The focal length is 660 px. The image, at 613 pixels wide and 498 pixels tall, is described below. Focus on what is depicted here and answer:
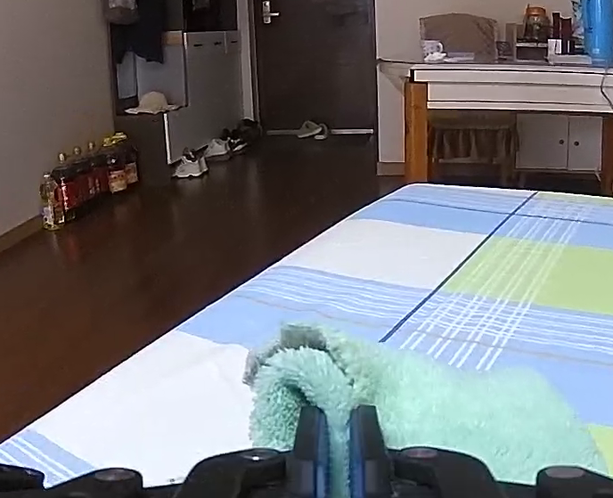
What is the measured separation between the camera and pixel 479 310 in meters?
0.479

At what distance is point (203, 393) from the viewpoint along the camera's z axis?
1.300 ft

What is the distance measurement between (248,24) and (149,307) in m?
3.200

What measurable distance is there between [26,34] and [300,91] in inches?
91.17

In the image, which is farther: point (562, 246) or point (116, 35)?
point (116, 35)

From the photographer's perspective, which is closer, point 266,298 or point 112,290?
point 266,298

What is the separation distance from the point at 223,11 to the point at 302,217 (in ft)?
7.678

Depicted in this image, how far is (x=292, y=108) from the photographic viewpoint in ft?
16.036

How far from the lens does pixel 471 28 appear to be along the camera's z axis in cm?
323.2

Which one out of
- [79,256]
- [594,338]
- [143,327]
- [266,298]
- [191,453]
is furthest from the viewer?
[79,256]

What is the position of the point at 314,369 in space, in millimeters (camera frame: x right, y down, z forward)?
(2, 30, 163)

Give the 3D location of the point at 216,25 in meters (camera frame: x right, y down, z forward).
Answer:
(-0.651, -1.587, 4.520)

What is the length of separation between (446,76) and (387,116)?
5.315 ft

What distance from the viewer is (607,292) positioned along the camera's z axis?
19.20 inches

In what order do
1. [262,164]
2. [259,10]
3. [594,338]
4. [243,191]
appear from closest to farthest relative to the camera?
[594,338]
[243,191]
[262,164]
[259,10]

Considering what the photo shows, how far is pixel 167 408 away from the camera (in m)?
0.379

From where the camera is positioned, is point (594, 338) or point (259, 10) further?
point (259, 10)

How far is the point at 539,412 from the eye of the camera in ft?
0.575

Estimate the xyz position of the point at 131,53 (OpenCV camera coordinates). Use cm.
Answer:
(-108.1, -119.8, 387.6)

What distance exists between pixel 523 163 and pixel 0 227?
2587mm

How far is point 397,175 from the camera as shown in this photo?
3.596 metres

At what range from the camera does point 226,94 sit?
467.7cm

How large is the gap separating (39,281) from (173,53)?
6.656 ft
